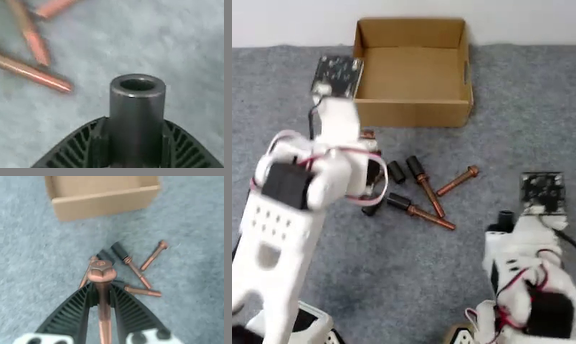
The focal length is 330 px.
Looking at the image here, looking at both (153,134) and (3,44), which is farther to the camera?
(3,44)

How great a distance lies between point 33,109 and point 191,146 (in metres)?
0.155

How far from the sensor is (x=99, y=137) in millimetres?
122

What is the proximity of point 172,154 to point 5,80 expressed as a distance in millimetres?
173

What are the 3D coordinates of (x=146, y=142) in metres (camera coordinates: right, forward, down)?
(0.013, 0.121, 0.021)

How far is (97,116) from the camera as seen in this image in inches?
9.51

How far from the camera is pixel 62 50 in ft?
0.834

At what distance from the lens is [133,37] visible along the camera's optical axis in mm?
253

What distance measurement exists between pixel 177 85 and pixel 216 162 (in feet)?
0.473

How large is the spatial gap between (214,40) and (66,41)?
0.367 ft

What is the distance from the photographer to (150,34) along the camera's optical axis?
253mm

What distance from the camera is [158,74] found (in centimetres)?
24.6

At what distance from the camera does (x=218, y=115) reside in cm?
23.6

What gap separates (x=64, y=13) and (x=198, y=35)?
4.12 inches

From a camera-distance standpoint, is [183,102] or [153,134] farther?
[183,102]

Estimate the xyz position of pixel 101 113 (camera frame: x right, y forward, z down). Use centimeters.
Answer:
(-0.8, 24.2, 2.1)

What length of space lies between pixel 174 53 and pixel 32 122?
0.373 feet

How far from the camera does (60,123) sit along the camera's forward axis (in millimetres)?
243

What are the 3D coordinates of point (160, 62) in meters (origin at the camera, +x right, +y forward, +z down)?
(0.036, 0.247, -0.016)

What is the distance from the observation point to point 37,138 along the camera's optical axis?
0.241 metres

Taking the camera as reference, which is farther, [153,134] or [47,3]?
[47,3]

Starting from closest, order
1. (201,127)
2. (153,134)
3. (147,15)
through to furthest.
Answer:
(153,134)
(201,127)
(147,15)

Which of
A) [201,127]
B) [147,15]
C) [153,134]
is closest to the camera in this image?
[153,134]
